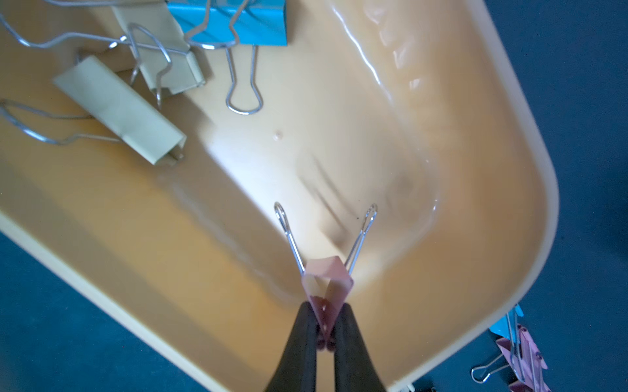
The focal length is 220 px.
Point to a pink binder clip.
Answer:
(327, 282)

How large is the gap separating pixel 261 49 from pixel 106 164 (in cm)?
9.7

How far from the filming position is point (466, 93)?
9.5 centimetres

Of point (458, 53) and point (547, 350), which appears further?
point (547, 350)

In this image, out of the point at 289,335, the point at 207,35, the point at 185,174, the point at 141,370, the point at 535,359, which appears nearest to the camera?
the point at 289,335

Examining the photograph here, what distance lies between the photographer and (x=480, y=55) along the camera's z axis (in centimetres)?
7.9

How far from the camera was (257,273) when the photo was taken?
154 millimetres

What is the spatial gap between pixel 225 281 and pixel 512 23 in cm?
23.0

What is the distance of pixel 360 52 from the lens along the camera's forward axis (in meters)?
0.13

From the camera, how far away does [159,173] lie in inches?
5.07

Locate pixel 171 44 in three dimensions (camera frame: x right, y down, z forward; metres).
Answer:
(-0.076, -0.070, 0.112)

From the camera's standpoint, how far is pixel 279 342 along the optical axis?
0.14m

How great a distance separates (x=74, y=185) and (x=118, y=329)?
127 mm

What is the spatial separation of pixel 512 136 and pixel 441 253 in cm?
8.5

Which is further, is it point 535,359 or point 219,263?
point 535,359

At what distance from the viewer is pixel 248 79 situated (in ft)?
0.42

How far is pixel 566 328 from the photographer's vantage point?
7.77 inches

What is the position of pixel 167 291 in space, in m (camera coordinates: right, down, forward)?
(-0.069, 0.043, 0.100)
